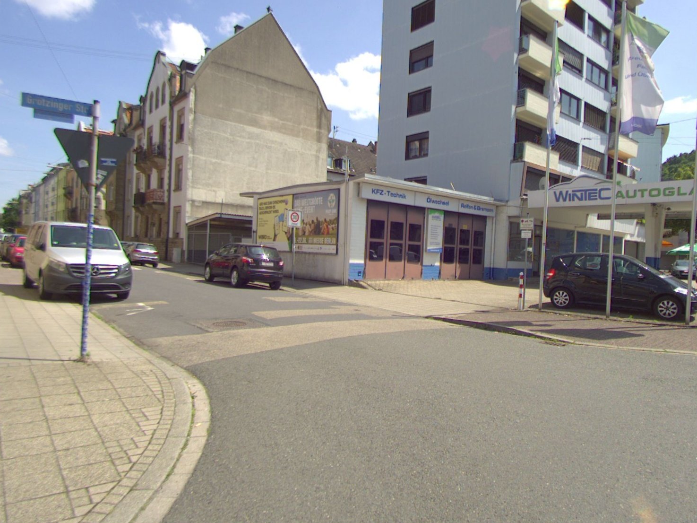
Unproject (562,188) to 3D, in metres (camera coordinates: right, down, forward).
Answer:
(9.92, -3.23, 21.20)

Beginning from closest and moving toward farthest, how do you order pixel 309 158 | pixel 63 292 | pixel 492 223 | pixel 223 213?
pixel 63 292, pixel 492 223, pixel 223 213, pixel 309 158

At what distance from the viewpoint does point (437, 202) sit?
21.1 m

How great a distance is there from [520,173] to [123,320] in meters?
19.8

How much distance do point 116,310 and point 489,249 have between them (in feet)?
60.8

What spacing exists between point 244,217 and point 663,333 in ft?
83.6

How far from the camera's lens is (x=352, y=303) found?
1345cm

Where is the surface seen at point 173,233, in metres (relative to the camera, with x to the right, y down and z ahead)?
(-13.15, -2.04, 36.10)

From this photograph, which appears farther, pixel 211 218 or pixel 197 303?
pixel 211 218

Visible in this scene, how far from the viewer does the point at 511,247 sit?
1086 inches

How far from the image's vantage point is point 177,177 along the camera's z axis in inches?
1421

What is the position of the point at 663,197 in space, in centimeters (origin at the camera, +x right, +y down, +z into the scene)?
(1248, -242, 1793)

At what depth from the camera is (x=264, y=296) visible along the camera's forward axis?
14.0 metres

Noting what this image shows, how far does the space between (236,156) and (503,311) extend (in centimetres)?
2865

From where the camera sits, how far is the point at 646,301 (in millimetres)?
11716

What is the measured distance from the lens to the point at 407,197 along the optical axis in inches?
785

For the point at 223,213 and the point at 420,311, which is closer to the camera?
the point at 420,311

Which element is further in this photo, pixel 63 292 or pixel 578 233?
pixel 578 233

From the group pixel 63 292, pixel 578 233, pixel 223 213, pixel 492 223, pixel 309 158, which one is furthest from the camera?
pixel 309 158

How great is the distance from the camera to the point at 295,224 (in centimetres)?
1866

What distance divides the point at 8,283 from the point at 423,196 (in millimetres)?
15121

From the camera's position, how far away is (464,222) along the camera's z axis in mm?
22676

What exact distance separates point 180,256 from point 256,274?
64.3ft
